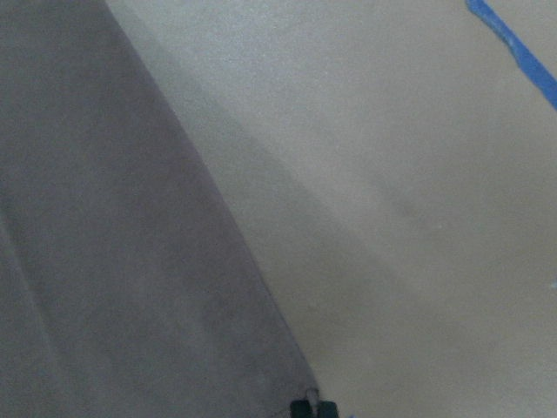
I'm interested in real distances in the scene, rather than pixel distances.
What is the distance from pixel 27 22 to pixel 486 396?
1.075 feet

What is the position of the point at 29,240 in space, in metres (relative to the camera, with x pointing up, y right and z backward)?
(-0.018, -0.136, -0.219)

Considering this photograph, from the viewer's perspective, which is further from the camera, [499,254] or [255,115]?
[255,115]

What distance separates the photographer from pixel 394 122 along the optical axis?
21.4 cm

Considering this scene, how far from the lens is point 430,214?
0.673ft

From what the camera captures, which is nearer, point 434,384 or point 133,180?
point 434,384

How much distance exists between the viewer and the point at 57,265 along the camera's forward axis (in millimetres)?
214

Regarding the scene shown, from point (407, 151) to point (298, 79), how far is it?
2.82 inches

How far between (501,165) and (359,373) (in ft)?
0.42

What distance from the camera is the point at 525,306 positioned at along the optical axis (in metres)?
0.19

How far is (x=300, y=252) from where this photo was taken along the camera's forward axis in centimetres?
21.0

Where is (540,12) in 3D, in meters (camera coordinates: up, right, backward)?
(0.104, 0.139, -0.214)

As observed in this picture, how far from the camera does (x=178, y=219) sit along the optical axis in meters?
0.21

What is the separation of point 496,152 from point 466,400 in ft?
0.40

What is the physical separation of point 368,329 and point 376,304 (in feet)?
0.04

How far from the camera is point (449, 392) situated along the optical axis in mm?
192

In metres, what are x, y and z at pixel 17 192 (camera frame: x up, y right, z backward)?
(0.009, -0.147, -0.225)

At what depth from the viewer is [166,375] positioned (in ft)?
0.64

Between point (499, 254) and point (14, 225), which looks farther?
point (14, 225)

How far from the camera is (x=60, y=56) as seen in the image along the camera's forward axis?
0.24m

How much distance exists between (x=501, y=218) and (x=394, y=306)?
69 mm
